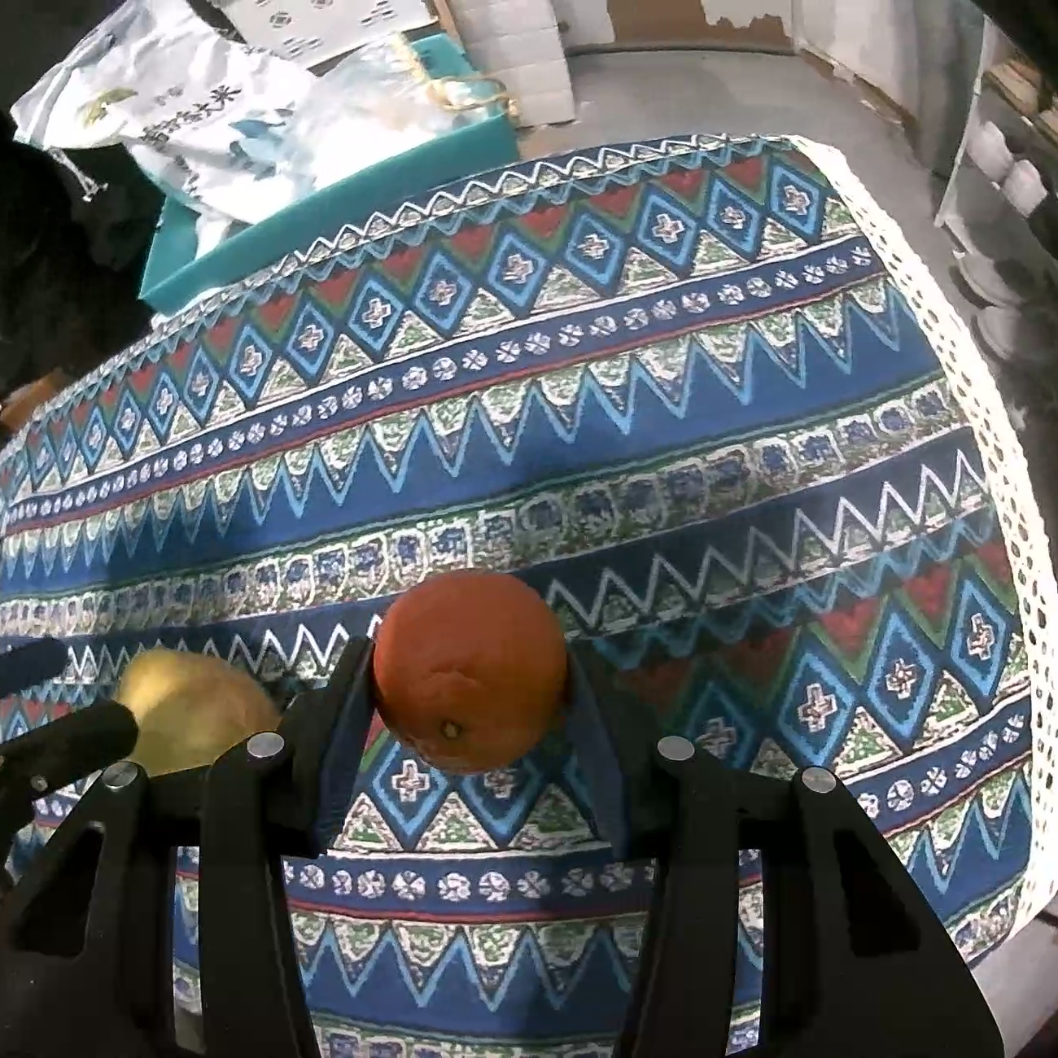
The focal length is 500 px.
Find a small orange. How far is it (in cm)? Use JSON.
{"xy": [468, 648], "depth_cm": 10.0}
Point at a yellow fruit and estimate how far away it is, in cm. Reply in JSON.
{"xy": [192, 706], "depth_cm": 14.3}
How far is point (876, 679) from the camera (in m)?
0.121
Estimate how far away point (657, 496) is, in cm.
17.2
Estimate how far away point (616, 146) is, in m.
0.199
